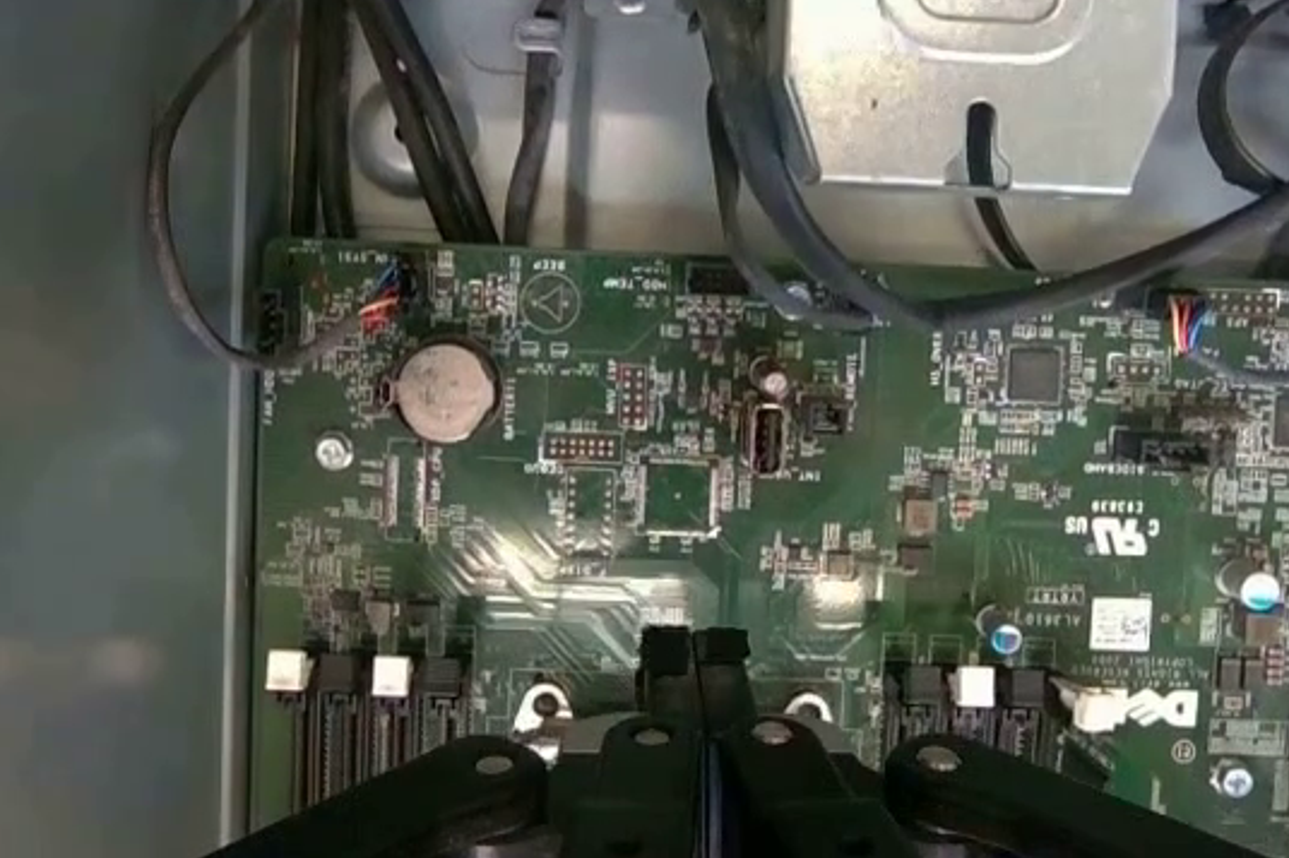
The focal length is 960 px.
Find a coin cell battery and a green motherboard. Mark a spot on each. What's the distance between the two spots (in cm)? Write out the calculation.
Coin cell battery: at (450, 390), depth ≈ 19.3 cm
Green motherboard: at (674, 505), depth ≈ 20.1 cm
Difference in the image plane ≈ 5.2 cm
Depth difference = 20.1 - 19.3 = 0.8 cm
Distance = √(difference in the image plane² + depth difference²) = √(5.2² + 0.8²) = 5.3 cm
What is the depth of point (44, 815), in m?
0.134
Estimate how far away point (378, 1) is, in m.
0.199
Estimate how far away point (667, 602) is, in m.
0.202
